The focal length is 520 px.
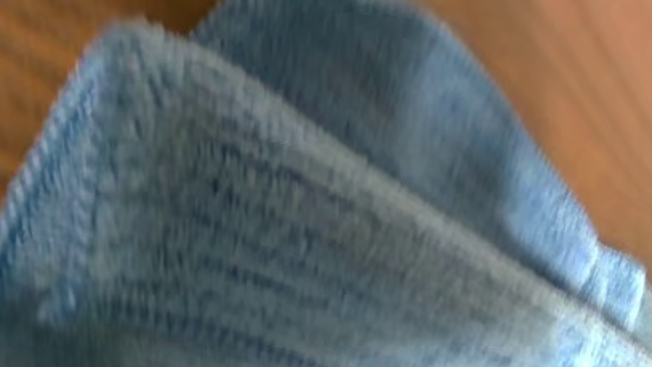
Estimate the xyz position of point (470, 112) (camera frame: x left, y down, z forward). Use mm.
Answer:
(-41, -20, 148)

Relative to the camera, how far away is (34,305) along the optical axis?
8.8cm

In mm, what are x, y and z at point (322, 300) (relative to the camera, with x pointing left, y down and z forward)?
(1, 27, 117)

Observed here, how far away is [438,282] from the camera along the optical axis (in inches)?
5.22

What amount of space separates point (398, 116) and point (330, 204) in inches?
1.50

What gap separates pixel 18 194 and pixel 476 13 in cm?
13.6

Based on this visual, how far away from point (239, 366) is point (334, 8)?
0.08 m

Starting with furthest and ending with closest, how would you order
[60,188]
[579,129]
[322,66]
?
[579,129]
[322,66]
[60,188]

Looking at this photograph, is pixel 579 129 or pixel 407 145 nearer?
pixel 407 145

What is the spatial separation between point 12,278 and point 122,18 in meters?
0.05

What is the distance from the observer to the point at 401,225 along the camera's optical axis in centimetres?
12.4

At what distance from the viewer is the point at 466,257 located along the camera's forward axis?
0.449 ft

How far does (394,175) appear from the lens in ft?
0.45

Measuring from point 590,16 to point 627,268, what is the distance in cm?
10.3

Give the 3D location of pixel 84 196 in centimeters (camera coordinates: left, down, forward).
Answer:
(4.0, 0.2, 8.9)

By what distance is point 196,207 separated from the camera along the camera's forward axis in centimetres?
9.9

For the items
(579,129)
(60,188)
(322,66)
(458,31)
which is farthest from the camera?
(579,129)

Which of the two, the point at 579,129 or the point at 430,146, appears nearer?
the point at 430,146

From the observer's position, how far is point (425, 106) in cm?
14.1

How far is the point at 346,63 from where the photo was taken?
129 millimetres

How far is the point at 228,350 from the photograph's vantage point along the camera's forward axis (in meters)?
0.11

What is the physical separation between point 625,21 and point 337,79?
0.17 metres
